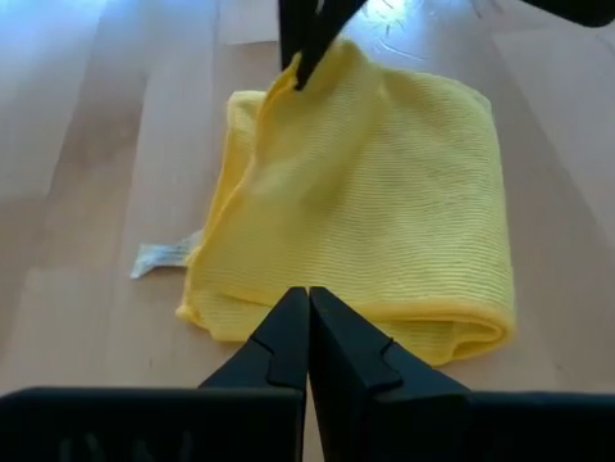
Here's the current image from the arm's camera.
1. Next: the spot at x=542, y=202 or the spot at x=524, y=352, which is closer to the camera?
The spot at x=524, y=352
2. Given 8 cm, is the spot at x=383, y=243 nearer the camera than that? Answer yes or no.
No
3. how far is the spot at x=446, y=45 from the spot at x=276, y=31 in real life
About 11.9 cm
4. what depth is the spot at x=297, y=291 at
About 10.0 cm
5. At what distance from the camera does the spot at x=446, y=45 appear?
About 28.7 cm
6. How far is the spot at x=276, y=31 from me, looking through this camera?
About 30.4 cm
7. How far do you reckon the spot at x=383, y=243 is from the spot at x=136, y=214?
About 13.0 cm
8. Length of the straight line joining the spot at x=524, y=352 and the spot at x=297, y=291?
About 12.3 cm
